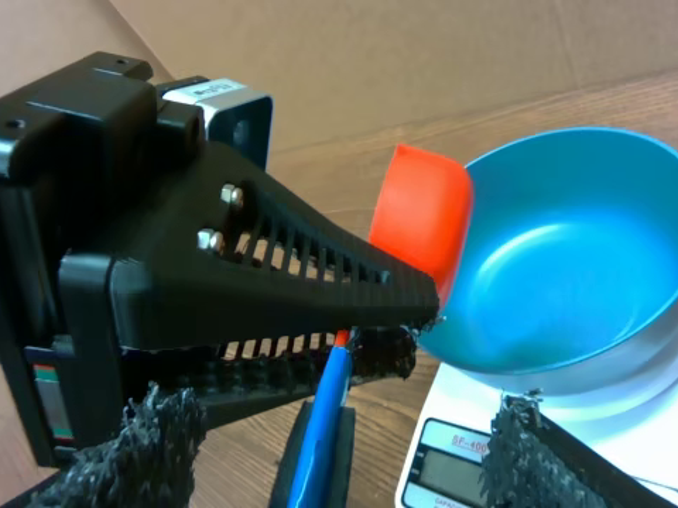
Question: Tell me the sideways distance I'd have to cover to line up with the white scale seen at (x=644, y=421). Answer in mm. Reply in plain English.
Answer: To be in line with the white scale seen at (x=644, y=421), the fingertips should slide 147 mm to the right.

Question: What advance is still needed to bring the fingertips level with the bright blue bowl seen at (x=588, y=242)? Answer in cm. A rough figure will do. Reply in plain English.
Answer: The along-axis distance from the fingertips to the bright blue bowl seen at (x=588, y=242) works out to 20 cm.

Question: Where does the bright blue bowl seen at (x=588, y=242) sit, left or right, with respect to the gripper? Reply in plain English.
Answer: The side of the gripper that the bright blue bowl seen at (x=588, y=242) is on is the right.

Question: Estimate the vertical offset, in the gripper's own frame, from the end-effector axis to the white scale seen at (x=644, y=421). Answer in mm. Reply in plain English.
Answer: The gripper's vertical error to the white scale seen at (x=644, y=421), expressed in its own frame, is 101 mm down.

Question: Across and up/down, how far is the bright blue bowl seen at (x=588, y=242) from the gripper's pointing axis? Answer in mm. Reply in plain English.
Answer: In the end effector's frame, pointing the fingers straight at the bright blue bowl seen at (x=588, y=242) calls for a shift of 153 mm to the right and 46 mm down.

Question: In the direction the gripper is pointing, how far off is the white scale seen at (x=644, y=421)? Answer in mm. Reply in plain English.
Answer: The gripper's remaining advance to be level with the white scale seen at (x=644, y=421) is 101 mm.

